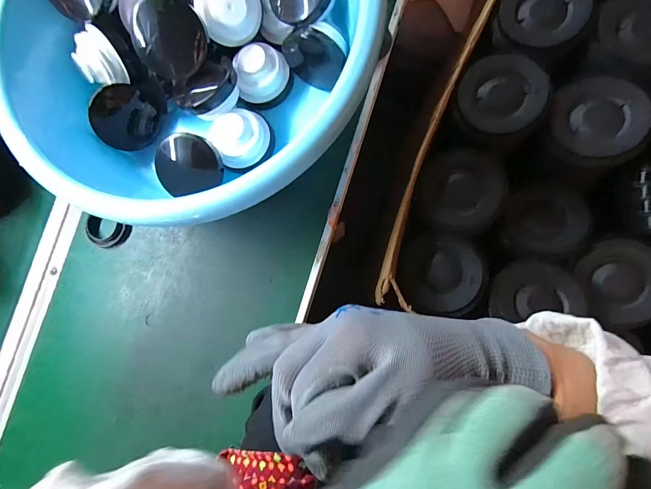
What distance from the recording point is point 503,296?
0.48 meters

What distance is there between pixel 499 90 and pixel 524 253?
0.23 m

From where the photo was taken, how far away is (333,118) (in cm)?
29.0

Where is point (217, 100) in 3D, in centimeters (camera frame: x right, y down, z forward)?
(-12.3, -16.4, 39.4)

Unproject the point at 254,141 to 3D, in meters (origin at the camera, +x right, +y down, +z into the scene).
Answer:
(-0.083, -0.120, 0.403)

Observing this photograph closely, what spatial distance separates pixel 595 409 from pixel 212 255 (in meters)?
0.39

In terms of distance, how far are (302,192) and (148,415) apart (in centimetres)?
33.1

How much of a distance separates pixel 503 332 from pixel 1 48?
0.52 metres

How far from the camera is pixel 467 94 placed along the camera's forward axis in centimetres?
47.0

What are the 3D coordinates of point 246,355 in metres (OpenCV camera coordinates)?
(-0.053, 0.074, 0.233)

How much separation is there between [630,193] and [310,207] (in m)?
0.49

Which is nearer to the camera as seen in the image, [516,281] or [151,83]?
[151,83]

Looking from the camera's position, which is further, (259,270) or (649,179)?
(649,179)

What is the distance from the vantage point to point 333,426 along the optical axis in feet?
0.56

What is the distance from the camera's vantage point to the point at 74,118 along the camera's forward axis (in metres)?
0.39

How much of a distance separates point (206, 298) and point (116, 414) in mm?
184

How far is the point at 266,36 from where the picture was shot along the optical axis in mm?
432

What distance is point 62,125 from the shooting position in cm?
38.3

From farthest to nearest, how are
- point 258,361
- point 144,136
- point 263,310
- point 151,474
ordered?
point 144,136 → point 263,310 → point 258,361 → point 151,474

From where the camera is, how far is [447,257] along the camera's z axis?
0.50m

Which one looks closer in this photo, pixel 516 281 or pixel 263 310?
pixel 263 310

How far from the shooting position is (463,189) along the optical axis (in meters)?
0.49

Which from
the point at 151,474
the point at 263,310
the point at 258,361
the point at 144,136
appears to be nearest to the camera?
the point at 151,474
